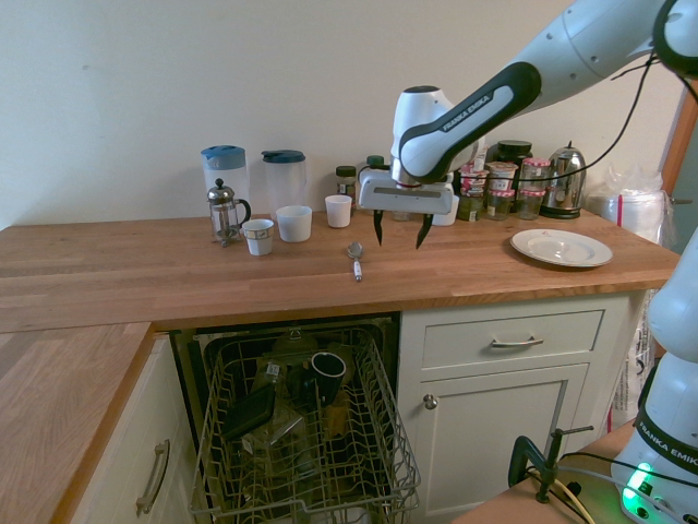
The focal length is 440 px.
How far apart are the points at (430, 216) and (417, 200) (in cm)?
5.3
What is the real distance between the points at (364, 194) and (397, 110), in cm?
18.7
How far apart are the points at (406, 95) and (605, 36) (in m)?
0.33
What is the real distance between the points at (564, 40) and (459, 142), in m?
0.18
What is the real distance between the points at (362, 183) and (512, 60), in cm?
37.9
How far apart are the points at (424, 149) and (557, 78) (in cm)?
20.8
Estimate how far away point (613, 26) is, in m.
0.53
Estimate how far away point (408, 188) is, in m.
0.89
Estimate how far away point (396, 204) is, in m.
0.93
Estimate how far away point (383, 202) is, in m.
0.93
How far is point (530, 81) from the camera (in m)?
0.59
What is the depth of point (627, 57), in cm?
55.2
